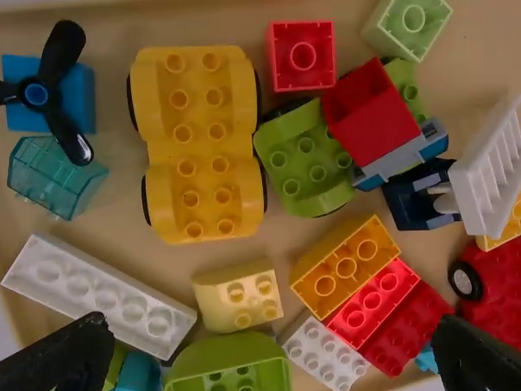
Straight-line range from the fingertips to the green block at (228, 379): 131mm.
Projected onto the approach axis, the distance from the fingertips to the pale yellow brick at (238, 296) comes to 82mm.
Measured along the approach axis, the fingertips are short of the long white brick at (99, 294) by 73mm.
Laterally, the long white brick at (99, 294) lies away from the gripper tips by 93mm to the left.
With respect to the gripper tips, the lateral displacement of the pale yellow brick at (238, 296) is 18mm to the left.
The forward offset of the orange-yellow brick at (344, 268) from the gripper's fingertips along the tool axis is 98mm.
To be in line with the orange-yellow brick at (344, 268), the fingertips should slide 45mm to the right.
